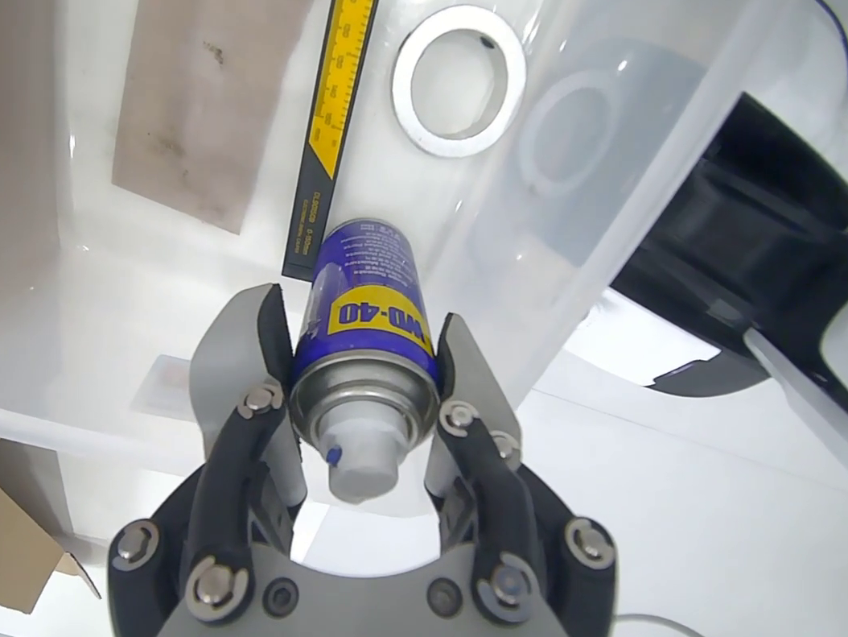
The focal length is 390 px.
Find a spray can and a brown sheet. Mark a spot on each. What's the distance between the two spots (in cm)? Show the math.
Spray can: pixel (365, 391), depth ~ 10.2 cm
Brown sheet: pixel (222, 7), depth ~ 13.5 cm
Difference in the image plane ~ 14.4 cm
Depth difference = 13.5 - 10.2 = 3.3 cm
Straight-line distance = sqrt(difference in the image plane**2 + depth difference**2) = sqrt(14.4**2 + 3.3**2) = 14.8 cm
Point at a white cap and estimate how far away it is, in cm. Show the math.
Location: (361, 438)
Edge pixels: (352, 401), (379, 496)
Size in pixels = sqrt((379 - 352)**2 + (496 - 401)**2) = 99 px
Physical size ~ 2.5 cm
Distance from the camera = focal length * physical size / size in pixels = 390 * 2.5 / 99 = 9.8 cm
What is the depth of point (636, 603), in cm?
198.3
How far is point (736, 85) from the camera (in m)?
0.07
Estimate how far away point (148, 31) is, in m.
0.14
